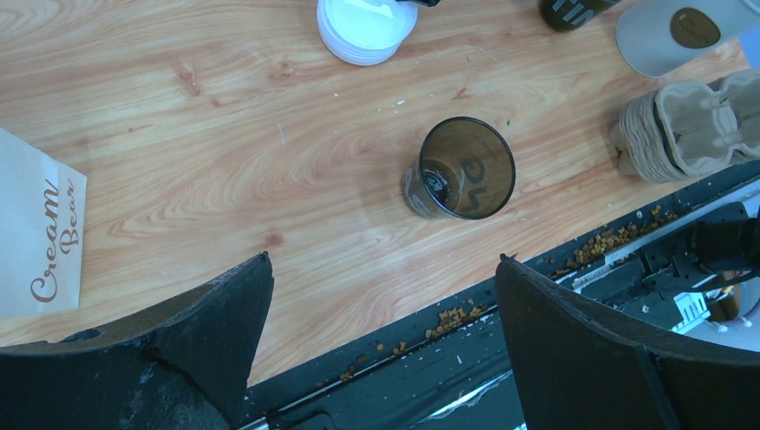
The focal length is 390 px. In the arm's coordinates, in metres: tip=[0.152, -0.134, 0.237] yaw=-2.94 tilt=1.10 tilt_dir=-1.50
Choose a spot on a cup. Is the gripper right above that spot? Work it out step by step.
Cup: at (460, 176)
Going straight down, the gripper lands at: (320, 280)
Error right in the image ≈ 0.137 m
Error up in the image ≈ 0.111 m
Image right, in the arm's axes = (cos(yaw), sin(yaw)) = (cos(-2.94), sin(-2.94)) = (-0.980, -0.200)
Image up, in the arm's axes = (-sin(yaw), cos(yaw)) = (0.200, -0.980)
Move = error right * image right + error up * image up = 0.137 * (-0.980, -0.200) + 0.111 * (0.200, -0.980) = (-0.112, -0.136) m
Target = tip + move = (0.152, -0.134) + (-0.112, -0.136) = (0.040, -0.270) m
Distance to move = sqrt((-0.112)^2 + (-0.136)^2) = 0.176 m
Lined up (within 0.02 m)? 0.176 >= 0.02, so no
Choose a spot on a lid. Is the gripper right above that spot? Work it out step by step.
Lid: at (373, 22)
Going straight down, the gripper lands at: (320, 280)
Error right in the image ≈ 0.034 m
Error up in the image ≈ 0.252 m
Image right, in the arm's axes = (cos(yaw), sin(yaw)) = (cos(-2.94), sin(-2.94)) = (-0.980, -0.200)
Image up, in the arm's axes = (-sin(yaw), cos(yaw)) = (0.200, -0.980)
Move = error right * image right + error up * image up = 0.034 * (-0.980, -0.200) + 0.252 * (0.200, -0.980) = (0.017, -0.254) m
Target = tip + move = (0.152, -0.134) + (0.017, -0.254) = (0.169, -0.388) m
Distance to move = sqrt(0.017^2 + (-0.254)^2) = 0.255 m
Lined up (within 0.02 m)? 0.255 >= 0.02, so no
